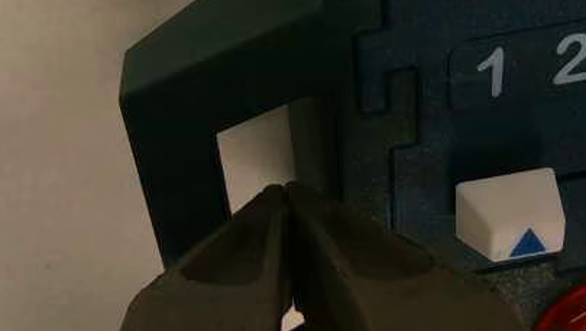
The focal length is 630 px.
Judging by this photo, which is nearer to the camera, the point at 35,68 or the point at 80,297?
the point at 35,68

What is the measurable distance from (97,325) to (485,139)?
0.182m

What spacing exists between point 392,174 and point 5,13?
0.119 m

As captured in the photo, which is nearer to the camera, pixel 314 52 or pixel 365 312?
pixel 365 312

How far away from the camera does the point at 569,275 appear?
153mm

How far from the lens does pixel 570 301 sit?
0.154m

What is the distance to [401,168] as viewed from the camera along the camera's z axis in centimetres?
12.9

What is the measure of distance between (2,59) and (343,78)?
11.5 cm

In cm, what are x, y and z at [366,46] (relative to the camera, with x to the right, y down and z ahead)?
(1.3, -2.2, 11.3)

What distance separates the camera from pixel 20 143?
7.72 inches

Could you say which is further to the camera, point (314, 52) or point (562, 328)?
point (562, 328)

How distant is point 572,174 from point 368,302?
0.242 feet

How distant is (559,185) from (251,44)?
0.245ft

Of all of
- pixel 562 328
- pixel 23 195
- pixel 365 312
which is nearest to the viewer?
pixel 365 312

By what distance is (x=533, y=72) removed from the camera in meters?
0.122

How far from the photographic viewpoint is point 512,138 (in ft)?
0.425

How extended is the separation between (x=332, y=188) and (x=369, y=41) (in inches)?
1.38

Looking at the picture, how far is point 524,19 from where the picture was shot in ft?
0.377

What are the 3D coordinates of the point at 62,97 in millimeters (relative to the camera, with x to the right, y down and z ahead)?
(-71, -21, 189)

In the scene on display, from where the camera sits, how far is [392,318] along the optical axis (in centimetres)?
8.1

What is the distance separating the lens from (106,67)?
18.5 centimetres

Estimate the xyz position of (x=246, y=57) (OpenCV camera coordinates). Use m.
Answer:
(-0.008, -0.019, 0.110)

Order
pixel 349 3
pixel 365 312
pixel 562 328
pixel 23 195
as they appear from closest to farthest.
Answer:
pixel 365 312
pixel 349 3
pixel 562 328
pixel 23 195
